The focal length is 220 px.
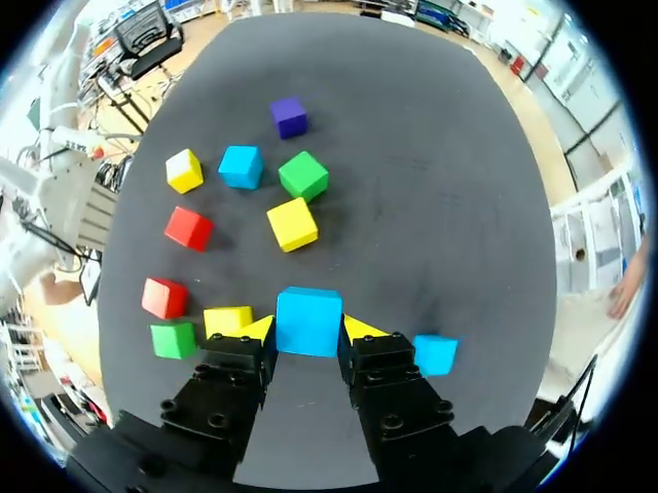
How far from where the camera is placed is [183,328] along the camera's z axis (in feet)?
0.51

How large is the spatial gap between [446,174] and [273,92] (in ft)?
0.77

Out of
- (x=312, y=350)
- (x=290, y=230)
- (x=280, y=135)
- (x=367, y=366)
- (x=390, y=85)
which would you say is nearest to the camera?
(x=367, y=366)

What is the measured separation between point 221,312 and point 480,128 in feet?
1.27

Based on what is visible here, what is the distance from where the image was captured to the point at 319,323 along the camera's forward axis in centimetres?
9.1

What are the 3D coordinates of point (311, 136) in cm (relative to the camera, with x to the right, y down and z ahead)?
(-0.5, -11.1, 21.4)

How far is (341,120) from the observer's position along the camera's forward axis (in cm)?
21.9

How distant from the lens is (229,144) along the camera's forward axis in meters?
0.21

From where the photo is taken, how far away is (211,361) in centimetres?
6.3

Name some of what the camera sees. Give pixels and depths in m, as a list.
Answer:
- red cube (166, 296): 0.146 m
- blue cube (309, 321): 0.091 m
- tabletop (432, 185): 0.199 m
- green cube (173, 337): 0.139 m
- purple cube (289, 115): 0.186 m
- yellow cube (227, 321): 0.142 m

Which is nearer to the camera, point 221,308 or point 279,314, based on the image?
point 279,314

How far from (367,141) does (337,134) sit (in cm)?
3.3

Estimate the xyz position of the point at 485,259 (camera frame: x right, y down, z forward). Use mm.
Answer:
(181, 21, 179)

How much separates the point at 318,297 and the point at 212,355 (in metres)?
0.05

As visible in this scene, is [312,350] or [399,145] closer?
[312,350]

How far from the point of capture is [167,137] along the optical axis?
222mm

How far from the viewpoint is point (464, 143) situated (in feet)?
0.70

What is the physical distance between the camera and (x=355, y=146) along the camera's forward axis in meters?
0.21
